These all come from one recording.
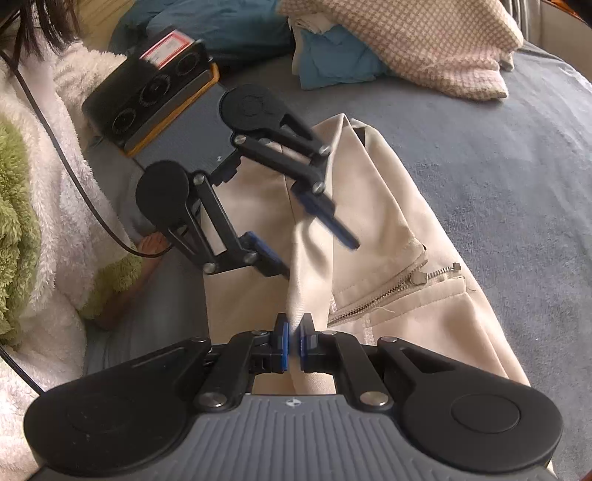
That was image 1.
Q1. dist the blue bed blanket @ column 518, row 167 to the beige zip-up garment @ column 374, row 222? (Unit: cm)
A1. 22.1

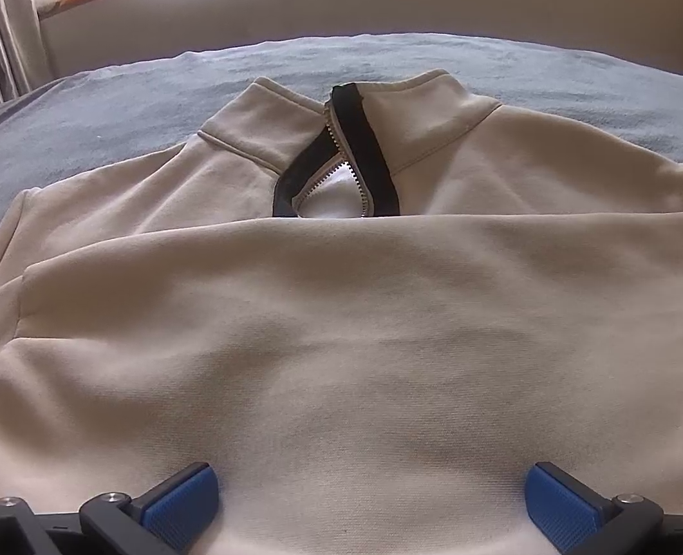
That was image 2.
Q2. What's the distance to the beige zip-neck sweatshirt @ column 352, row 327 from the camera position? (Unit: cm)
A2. 17.1

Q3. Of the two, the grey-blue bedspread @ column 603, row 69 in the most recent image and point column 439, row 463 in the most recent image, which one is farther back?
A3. grey-blue bedspread @ column 603, row 69 in the most recent image

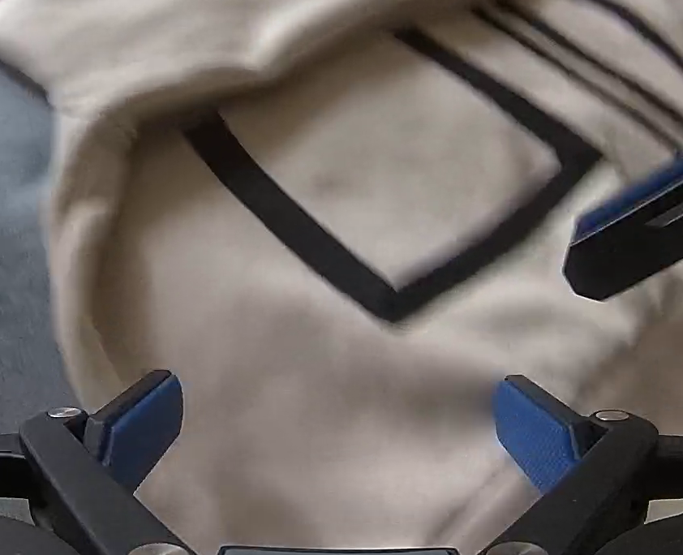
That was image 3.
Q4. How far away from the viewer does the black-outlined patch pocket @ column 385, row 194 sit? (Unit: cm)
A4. 21.3

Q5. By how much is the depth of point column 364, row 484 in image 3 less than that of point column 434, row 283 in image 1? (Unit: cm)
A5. 2.8

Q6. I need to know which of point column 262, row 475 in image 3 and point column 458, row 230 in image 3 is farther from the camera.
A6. point column 458, row 230 in image 3

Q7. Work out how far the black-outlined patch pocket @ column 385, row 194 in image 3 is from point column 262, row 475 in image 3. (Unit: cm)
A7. 10.6

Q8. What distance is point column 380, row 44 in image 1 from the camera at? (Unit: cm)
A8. 34.5

